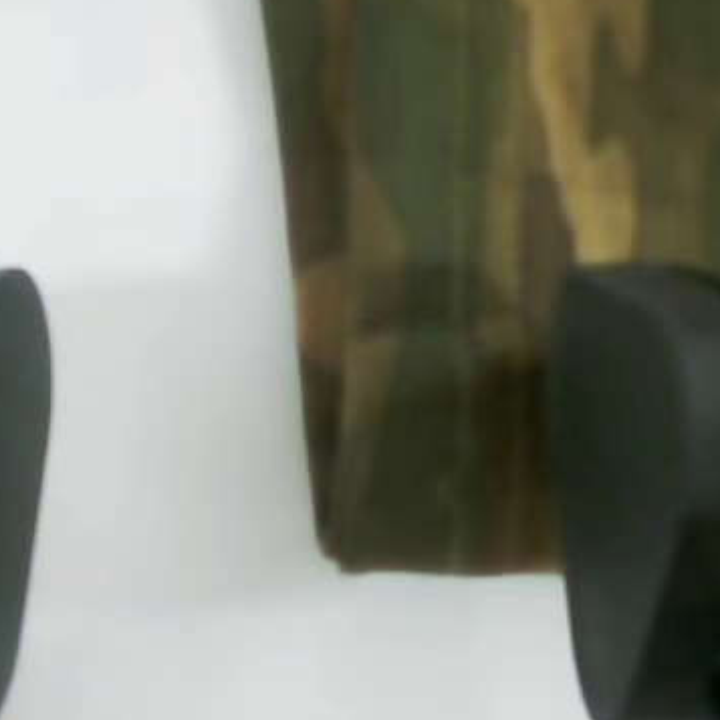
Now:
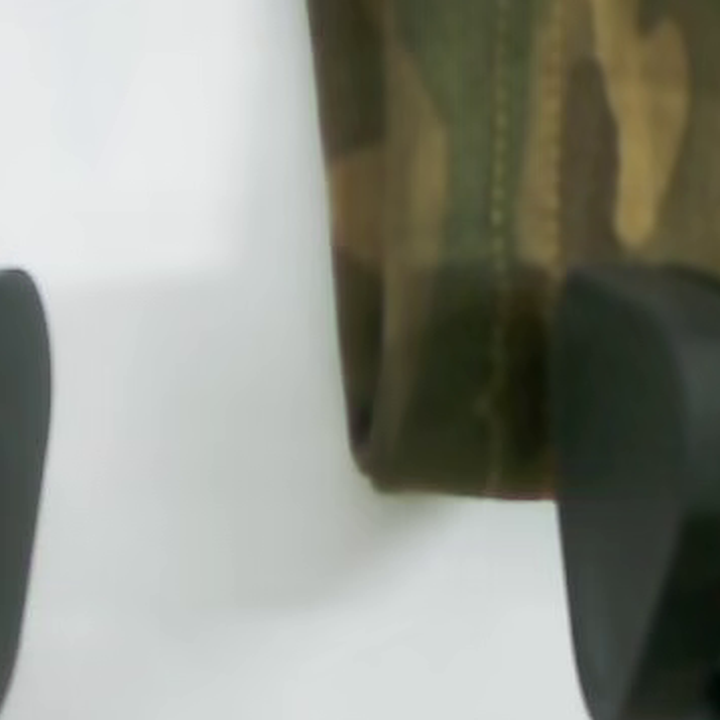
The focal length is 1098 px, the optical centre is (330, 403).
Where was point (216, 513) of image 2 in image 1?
[198, 521]
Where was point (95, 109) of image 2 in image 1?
[78, 119]
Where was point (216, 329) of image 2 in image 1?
[198, 338]
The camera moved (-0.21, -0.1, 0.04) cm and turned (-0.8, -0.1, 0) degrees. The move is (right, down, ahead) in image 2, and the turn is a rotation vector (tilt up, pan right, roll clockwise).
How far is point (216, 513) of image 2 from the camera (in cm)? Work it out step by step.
Match in image 1: (198, 521)
Lens distortion: small
Corrected for the turn = (198, 521) rotated by (0.8, 0.1, 0) degrees = (200, 505)
Parallax in x = 200 - 216 = -16 px
Pixels from centre = 200 - 330 = -130 px
Depth = (focal length × move right - pixels from centre × move ahead) / parallax = (1098 × (-0.21) - (-130) × 0.04) / (-16) = (-230.58 - (-5.2)) / (-16) = -225.38 / (-16) = 14.1 cm
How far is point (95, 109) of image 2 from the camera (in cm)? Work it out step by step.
Match in image 1: (78, 119)
Lens distortion: small
Corrected for the turn = (78, 119) rotated by (0.8, 0.1, 0) degrees = (79, 103)
Parallax in x = 79 - 95 = -16 px
Pixels from centre = 79 - 330 = -251 px
Depth = (focal length × move right - pixels from centre × move ahead) / parallax = (1098 × (-0.21) - (-251) × 0.04) / (-16) = (-230.58 - (-10.04)) / (-16) = -220.54 / (-16) = 13.8 cm
